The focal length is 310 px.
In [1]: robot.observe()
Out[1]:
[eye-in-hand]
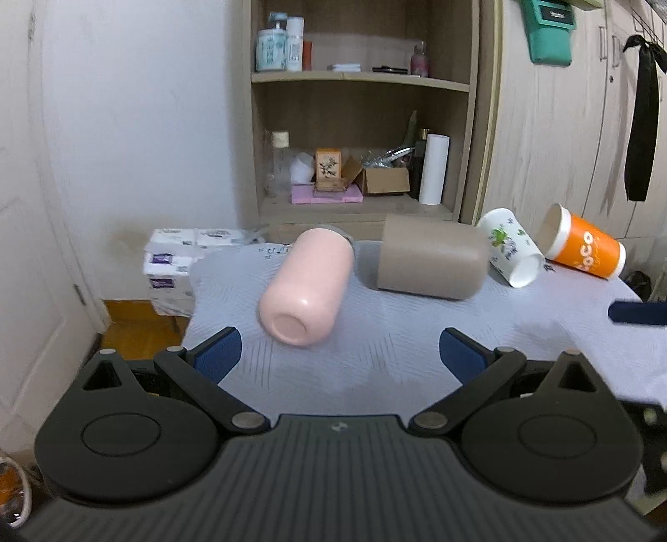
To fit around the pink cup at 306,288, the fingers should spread 5.9 cm.
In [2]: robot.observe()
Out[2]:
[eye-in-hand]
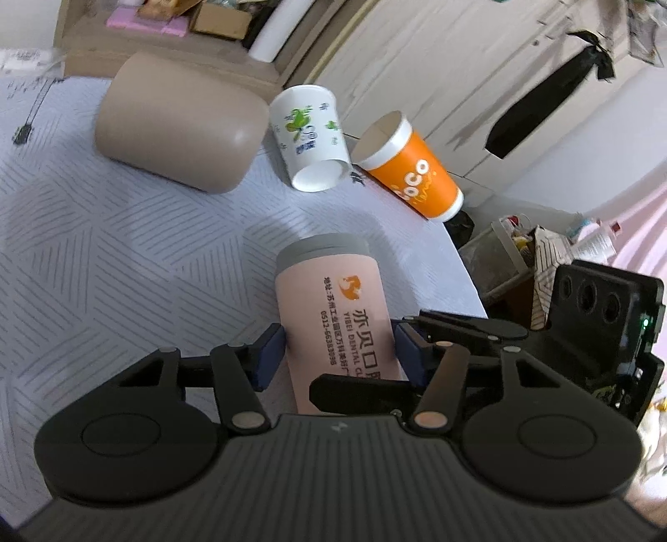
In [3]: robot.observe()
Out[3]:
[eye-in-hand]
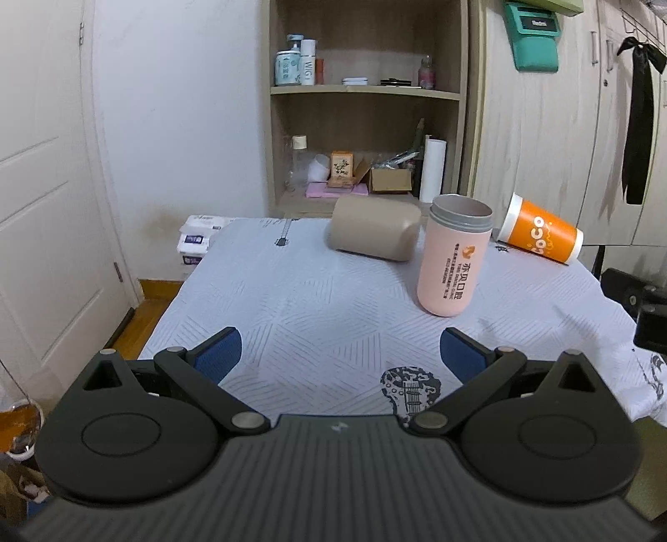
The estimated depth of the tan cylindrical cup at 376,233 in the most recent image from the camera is 38.0 cm.
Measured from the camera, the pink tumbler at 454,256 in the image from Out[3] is 26.2 cm away.
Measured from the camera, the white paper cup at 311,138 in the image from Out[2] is 24.0 cm away.
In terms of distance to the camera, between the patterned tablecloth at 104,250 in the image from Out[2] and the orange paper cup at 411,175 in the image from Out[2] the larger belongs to the orange paper cup.
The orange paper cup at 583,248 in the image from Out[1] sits 32.5 cm from the camera.
